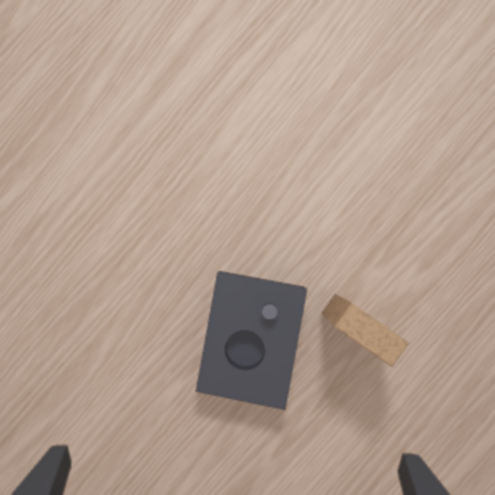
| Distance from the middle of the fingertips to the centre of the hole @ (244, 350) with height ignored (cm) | 0.8 cm |
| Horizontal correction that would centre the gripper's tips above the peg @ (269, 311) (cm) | 1.9 cm |
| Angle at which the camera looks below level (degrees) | 88 degrees |
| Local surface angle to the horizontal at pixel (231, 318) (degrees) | 0 degrees |
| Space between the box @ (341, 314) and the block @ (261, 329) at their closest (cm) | 1.2 cm |
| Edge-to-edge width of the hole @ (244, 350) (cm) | 2.3 cm |
